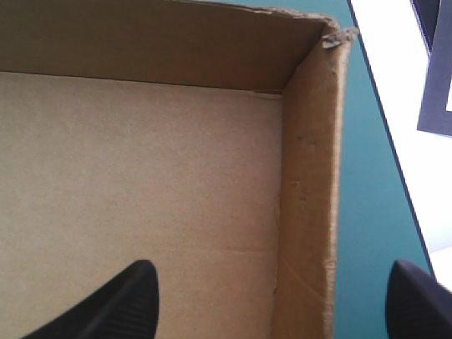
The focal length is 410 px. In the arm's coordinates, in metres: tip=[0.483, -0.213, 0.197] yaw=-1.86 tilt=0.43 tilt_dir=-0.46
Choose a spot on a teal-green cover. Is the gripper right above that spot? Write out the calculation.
Teal-green cover: at (378, 231)
Where the gripper would land: (252, 248)
Offset right in the image ~ 0.075 m
Offset up in the image ~ 0.011 m
Image right, in the arm's axes = (cos(yaw), sin(yaw)) = (cos(-1.86), sin(-1.86)) = (-0.285, -0.958)
Image up, in the arm's axes = (-sin(yaw), cos(yaw)) = (0.958, -0.285)
Move = offset right * image right + offset up * image up = 0.075 * (-0.285, -0.958) + 0.011 * (0.958, -0.285) = (-0.011, -0.075) m
Target = tip + move = (0.483, -0.213) + (-0.011, -0.075) = (0.472, -0.288) m
Length of the move = sqrt((-0.011)**2 + (-0.075)**2) = 0.076 m
Lined up (within 0.02 m)? 0.076 >= 0.02, so no
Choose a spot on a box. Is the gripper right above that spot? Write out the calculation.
Box: at (171, 129)
Where the gripper would land: (252, 248)
Offset right in the image ~ -0.048 m
Offset up in the image ~ 0.068 m
Image right, in the arm's axes = (cos(yaw), sin(yaw)) = (cos(-1.86), sin(-1.86)) = (-0.285, -0.958)
Image up, in the arm's axes = (-sin(yaw), cos(yaw)) = (0.958, -0.285)
Move = offset right * image right + offset up * image up = -0.048 * (-0.285, -0.958) + 0.068 * (0.958, -0.285) = (0.079, 0.027) m
Target = tip + move = (0.483, -0.213) + (0.079, 0.027) = (0.562, -0.186) m
Length of the move = sqrt(0.079**2 + 0.027**2) = 0.083 m
Lined up (within 0.02 m)? 0.083 >= 0.02, so no
